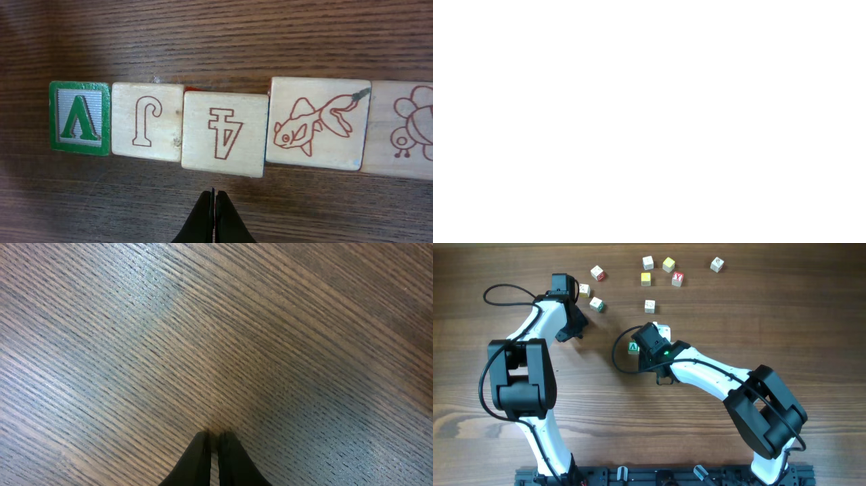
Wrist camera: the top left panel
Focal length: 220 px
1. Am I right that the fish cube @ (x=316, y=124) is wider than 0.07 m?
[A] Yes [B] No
B
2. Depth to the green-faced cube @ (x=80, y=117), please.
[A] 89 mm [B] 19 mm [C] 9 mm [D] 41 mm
A
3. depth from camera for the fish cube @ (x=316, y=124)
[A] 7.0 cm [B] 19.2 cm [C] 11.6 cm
A
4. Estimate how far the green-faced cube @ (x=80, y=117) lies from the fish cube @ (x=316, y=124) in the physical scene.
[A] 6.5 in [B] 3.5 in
B
